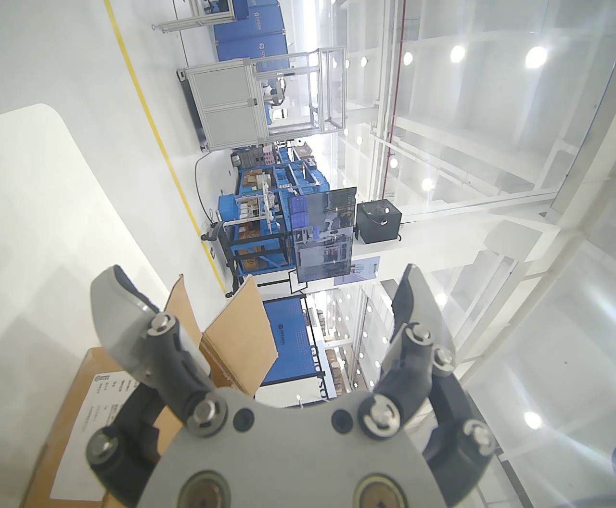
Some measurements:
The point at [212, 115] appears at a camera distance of 2.90 m.
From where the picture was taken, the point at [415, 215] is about 4.19 m away.
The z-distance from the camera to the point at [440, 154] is 6.51 m.
